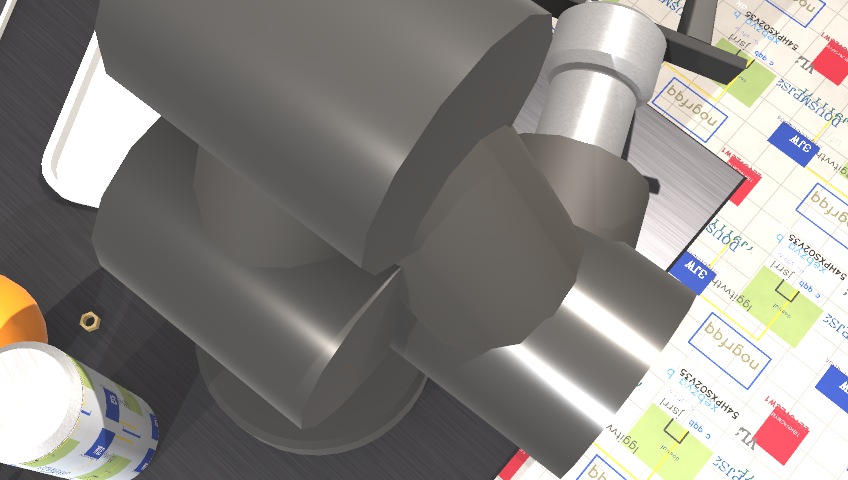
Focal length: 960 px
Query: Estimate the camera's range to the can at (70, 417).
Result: around 41.1 cm
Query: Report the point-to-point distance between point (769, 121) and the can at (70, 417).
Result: around 109.8 cm
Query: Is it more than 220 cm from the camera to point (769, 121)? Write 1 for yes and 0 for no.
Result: 0
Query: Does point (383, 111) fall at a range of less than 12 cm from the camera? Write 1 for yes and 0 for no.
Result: 0
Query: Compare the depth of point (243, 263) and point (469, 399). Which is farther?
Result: point (469, 399)
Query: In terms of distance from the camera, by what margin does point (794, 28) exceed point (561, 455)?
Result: around 94.4 cm
